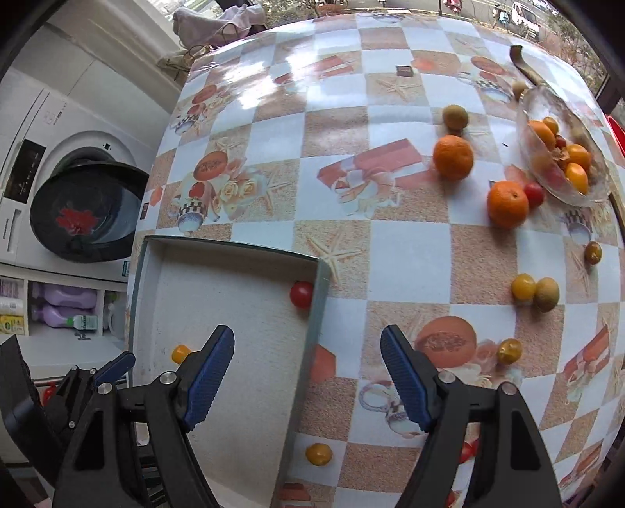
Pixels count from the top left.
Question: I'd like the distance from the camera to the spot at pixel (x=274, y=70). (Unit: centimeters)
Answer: Estimated at 25.2 centimeters.

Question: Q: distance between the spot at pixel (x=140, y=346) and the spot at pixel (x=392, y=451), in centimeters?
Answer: Roughly 29.5 centimeters.

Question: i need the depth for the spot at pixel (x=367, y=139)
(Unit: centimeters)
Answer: The depth is 19.7 centimeters.

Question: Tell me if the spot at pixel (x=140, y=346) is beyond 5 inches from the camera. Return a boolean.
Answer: true

